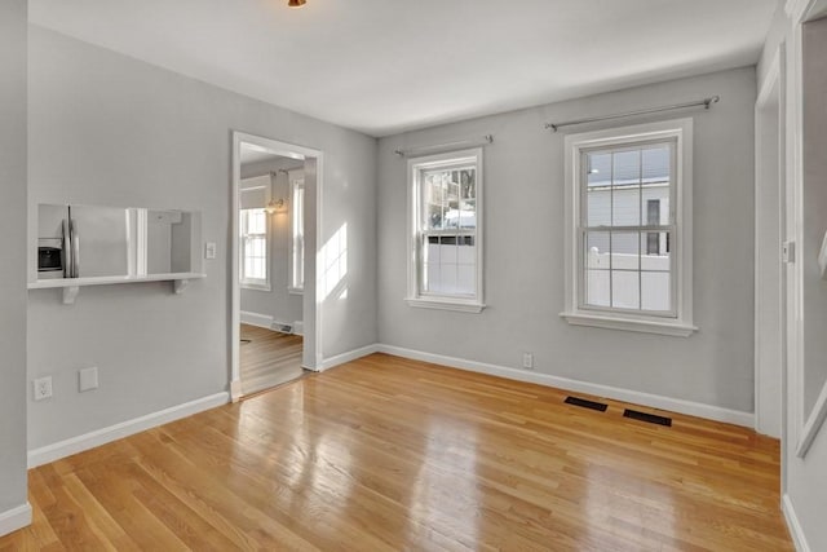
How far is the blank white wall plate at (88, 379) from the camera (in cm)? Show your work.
Edge pixels: (88, 367), (88, 391)
Real size ≈ 14.9 cm
Size in pixels = 391 - 367 = 24 px
Focal length ≈ 430 px
Depth = focal length * real size / size in pixels = 430 * 14.9 / 24 = 267.0 cm
